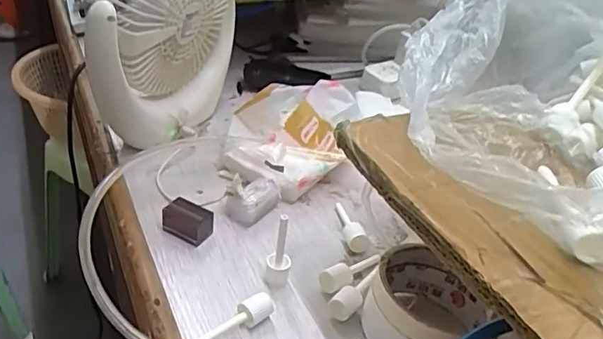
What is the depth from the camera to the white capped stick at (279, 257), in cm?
41.4
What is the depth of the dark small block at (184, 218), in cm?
47.0
